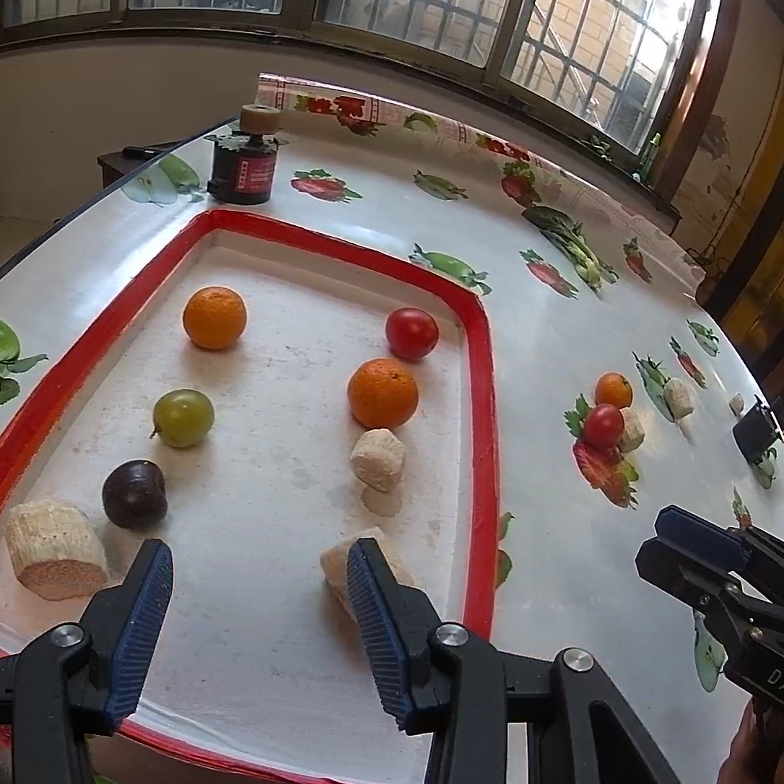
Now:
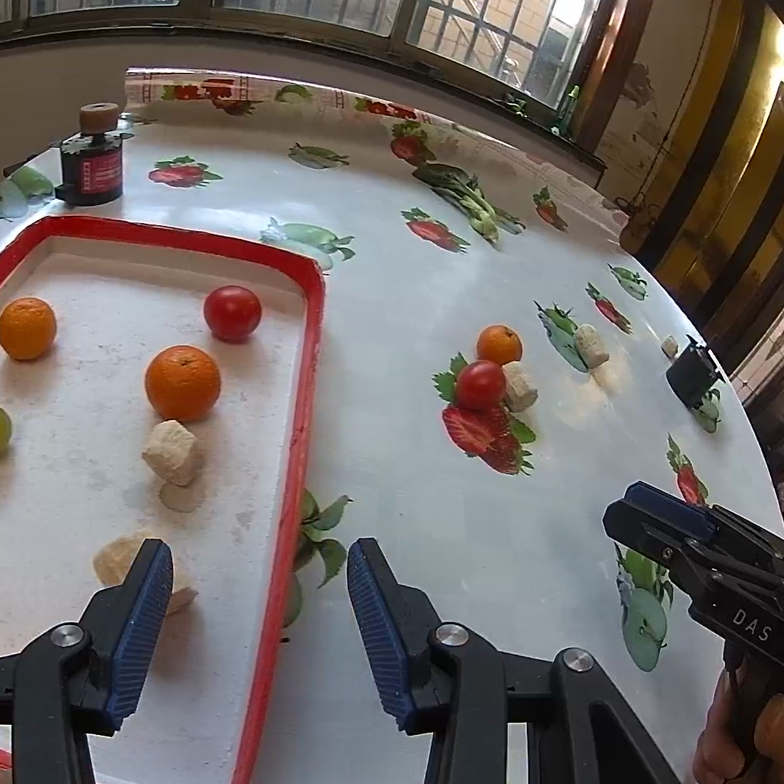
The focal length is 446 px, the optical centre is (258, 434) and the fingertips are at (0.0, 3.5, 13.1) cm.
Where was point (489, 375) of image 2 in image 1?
[611, 417]
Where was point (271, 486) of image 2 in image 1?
[454, 498]
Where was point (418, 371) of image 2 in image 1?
[551, 407]
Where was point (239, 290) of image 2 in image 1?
[418, 313]
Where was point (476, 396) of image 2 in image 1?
[600, 435]
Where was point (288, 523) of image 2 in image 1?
[486, 534]
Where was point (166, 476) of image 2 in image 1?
[370, 481]
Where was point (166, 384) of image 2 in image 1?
[377, 394]
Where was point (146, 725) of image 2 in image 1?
[353, 717]
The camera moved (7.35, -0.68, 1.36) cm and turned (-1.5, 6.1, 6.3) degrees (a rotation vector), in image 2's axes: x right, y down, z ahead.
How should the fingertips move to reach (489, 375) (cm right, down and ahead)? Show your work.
Match in image 1: (611, 417)
Lens distortion: too large to triangulate
Depth by eye ≈ 24.3 cm
Right of the camera ≈ 14.1 cm
Down from the camera ≈ -3.6 cm
From the fingertips = (right, down, depth) - fingertips = (14.1, -3.6, 24.3) - (0.0, 3.5, 13.1) = (14.1, -7.1, 11.2) cm
Between the fingers? no
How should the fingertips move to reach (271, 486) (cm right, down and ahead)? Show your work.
Match in image 1: (454, 498)
Lens distortion: too large to triangulate
Depth by eye ≈ 20.6 cm
Right of the camera = (x - centre x) × depth / focal length = (271 - 258) × 20.6 / 446 = 0.6 cm
Down from the camera = (y - centre y) × depth / focal length = (486 - 434) × 20.6 / 446 = 2.4 cm
From the fingertips = (right, down, depth) - fingertips = (0.6, 2.4, 20.6) - (0.0, 3.5, 13.1) = (0.6, -1.1, 7.5) cm
Between the fingers? no
